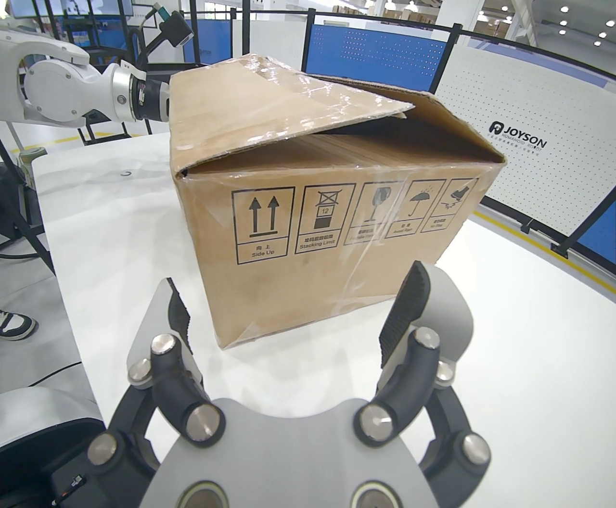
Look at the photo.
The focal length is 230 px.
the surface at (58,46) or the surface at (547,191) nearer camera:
the surface at (58,46)
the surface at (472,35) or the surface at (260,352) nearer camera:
the surface at (260,352)
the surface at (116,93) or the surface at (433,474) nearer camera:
the surface at (433,474)
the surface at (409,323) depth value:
8.6 cm
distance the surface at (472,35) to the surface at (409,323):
246.1 cm
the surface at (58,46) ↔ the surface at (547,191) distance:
267.0 cm
